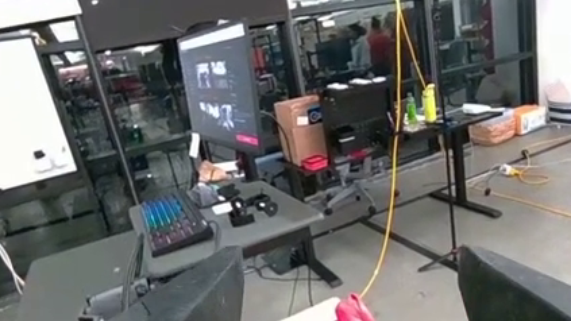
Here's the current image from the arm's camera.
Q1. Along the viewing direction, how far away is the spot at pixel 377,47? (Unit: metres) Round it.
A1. 4.55 metres from the camera.

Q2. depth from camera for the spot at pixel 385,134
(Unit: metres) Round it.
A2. Estimated at 2.69 metres.

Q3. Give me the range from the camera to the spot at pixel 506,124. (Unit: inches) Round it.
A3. Its depth is about 195 inches.

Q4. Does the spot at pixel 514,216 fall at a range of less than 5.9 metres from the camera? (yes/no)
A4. Yes

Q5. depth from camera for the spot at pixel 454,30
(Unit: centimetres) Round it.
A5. 502 centimetres, roughly.

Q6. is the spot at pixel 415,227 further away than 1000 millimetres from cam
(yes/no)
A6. Yes

